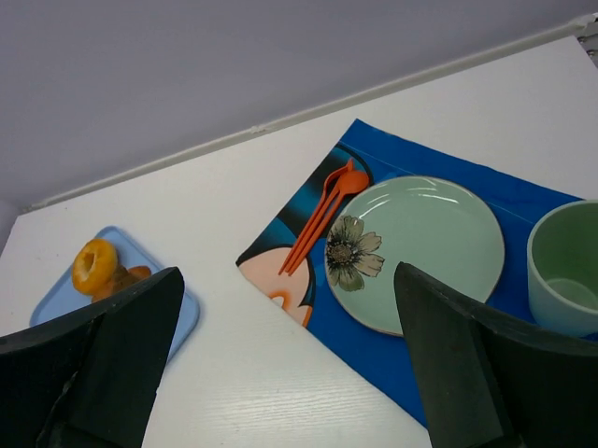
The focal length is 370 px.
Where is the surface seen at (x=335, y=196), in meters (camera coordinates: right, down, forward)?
(0.048, -0.042, 0.511)

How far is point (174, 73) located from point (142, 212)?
0.249 m

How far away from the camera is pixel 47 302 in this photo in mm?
643

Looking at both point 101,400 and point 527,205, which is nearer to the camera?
point 101,400

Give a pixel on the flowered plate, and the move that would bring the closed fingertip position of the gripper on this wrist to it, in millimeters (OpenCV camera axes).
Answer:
(439, 245), offset (163, 2, 269)

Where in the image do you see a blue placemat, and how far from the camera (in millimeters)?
(392,359), 385 millimeters

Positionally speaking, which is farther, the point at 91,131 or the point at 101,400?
the point at 91,131

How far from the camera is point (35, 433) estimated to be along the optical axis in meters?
0.071

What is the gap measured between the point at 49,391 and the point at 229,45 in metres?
0.545

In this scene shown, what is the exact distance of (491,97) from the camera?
49.6cm

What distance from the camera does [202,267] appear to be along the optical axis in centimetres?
54.9

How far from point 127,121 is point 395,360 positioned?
583 mm

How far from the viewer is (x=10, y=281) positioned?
2.359 feet

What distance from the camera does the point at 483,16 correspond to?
0.505 metres

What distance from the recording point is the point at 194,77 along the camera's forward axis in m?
0.574

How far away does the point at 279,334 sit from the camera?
45.3 centimetres

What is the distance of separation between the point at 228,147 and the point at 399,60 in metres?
0.319

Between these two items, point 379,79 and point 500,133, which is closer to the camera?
point 500,133

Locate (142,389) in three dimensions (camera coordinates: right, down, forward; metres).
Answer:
(-0.049, 0.050, 0.113)

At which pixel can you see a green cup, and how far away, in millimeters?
[567,269], 339 millimeters
